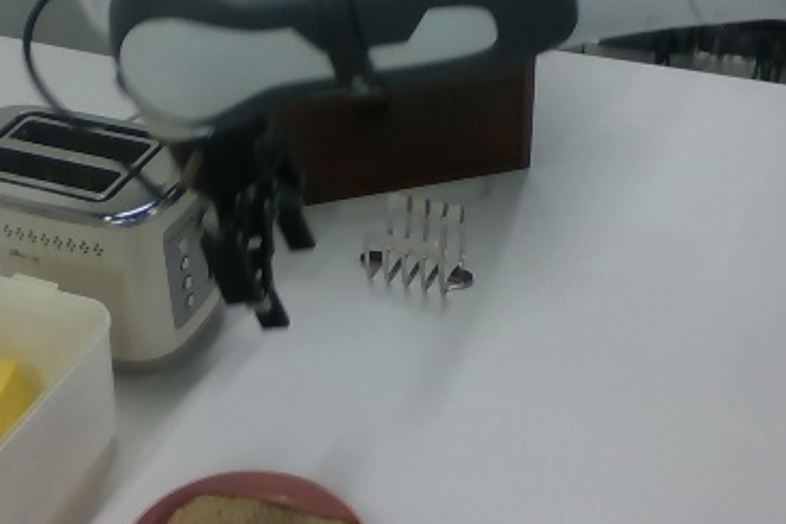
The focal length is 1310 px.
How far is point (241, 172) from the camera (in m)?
0.881
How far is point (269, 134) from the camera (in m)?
0.891
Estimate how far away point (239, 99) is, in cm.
70.7
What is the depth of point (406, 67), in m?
0.667
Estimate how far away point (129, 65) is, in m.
0.713
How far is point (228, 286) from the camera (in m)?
0.899
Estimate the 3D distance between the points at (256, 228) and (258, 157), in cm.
5.7
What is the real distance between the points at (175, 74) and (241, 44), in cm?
4.2
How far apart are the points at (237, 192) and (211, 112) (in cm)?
17.7
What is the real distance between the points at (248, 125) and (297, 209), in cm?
13.9
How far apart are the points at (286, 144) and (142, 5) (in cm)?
30.3
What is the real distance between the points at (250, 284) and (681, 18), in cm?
35.4
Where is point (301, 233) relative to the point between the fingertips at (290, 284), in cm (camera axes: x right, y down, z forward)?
0.9, -3.7, 2.3
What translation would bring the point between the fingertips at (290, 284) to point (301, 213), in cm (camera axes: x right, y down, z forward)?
0.9, -5.3, 1.1
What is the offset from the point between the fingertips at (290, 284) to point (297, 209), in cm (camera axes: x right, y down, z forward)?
0.5, -5.6, 1.3
